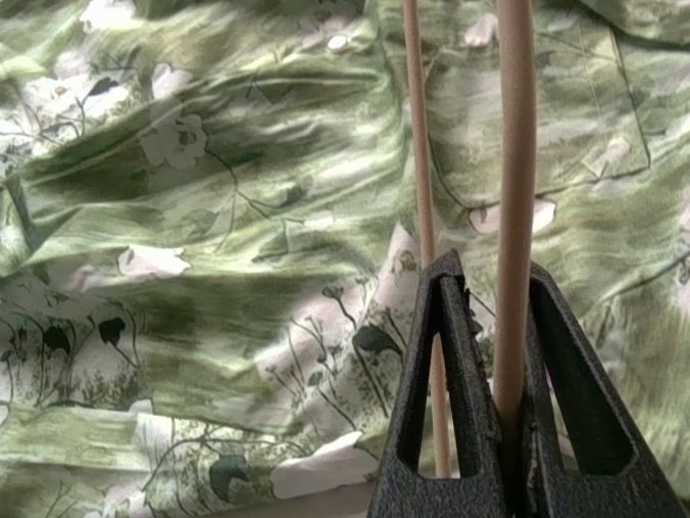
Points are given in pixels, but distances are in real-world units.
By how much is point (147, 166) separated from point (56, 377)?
0.136m

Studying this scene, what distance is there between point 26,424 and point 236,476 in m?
0.146

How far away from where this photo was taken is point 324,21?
44.4 centimetres

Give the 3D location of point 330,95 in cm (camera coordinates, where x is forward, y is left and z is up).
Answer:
(40.3, 0.8, 9.7)

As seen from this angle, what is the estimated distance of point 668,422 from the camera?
0.246 meters

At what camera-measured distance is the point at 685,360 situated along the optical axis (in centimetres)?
25.2

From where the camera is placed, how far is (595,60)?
34.3 centimetres

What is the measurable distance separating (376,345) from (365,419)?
3.5 centimetres

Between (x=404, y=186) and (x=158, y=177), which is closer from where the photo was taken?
(x=404, y=186)

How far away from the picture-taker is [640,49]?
0.333 m

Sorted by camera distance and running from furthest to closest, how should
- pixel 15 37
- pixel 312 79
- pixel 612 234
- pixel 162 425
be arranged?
pixel 15 37 → pixel 312 79 → pixel 162 425 → pixel 612 234

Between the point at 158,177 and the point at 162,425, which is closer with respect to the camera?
the point at 162,425

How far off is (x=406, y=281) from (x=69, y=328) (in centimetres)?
21.8

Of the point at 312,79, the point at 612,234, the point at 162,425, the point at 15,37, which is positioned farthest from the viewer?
the point at 15,37

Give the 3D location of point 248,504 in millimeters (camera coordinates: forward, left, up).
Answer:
(303, 44, -113)

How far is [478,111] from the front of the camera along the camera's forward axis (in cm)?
35.9

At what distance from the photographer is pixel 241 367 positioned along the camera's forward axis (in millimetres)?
338

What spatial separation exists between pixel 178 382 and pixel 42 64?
0.293 m

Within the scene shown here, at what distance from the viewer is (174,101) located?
0.410 metres

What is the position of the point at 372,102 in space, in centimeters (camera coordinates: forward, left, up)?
(39.4, -1.7, 9.1)

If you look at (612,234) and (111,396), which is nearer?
(612,234)

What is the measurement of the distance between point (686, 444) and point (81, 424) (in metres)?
0.301

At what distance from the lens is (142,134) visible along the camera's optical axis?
0.418m
